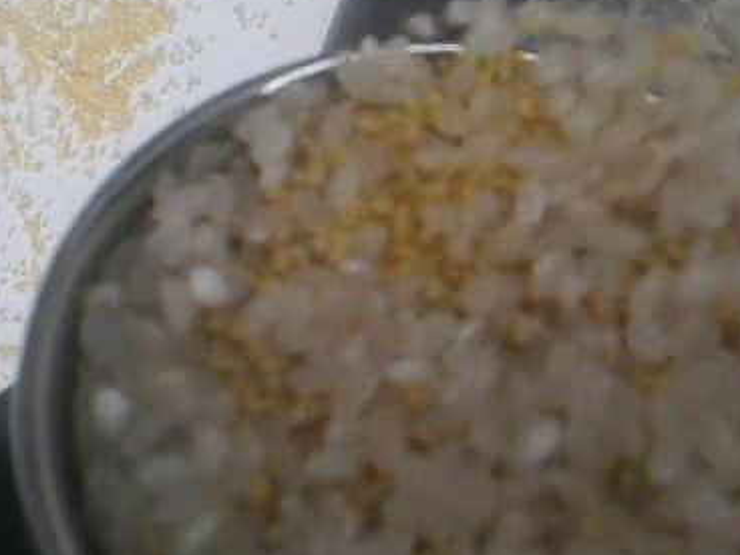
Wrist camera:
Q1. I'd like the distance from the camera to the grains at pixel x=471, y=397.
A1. 0.078 metres

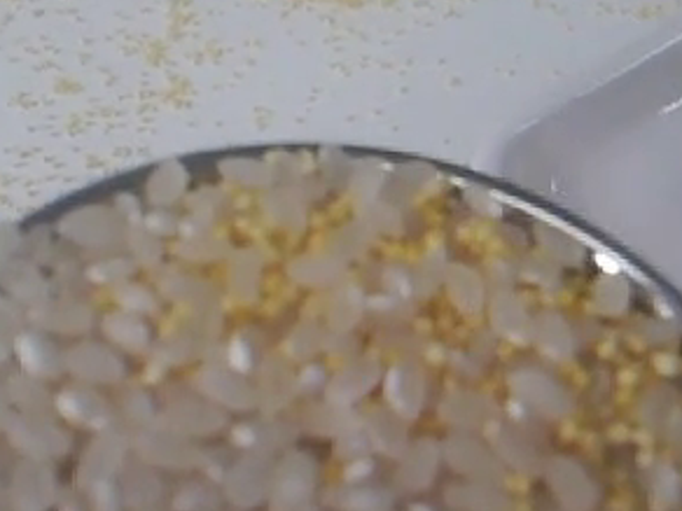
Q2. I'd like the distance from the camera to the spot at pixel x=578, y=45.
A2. 0.299 metres

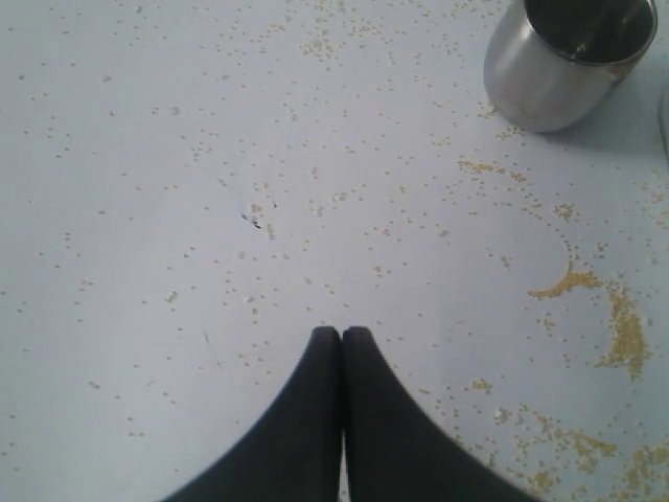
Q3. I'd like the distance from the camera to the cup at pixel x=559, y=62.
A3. 0.251 metres

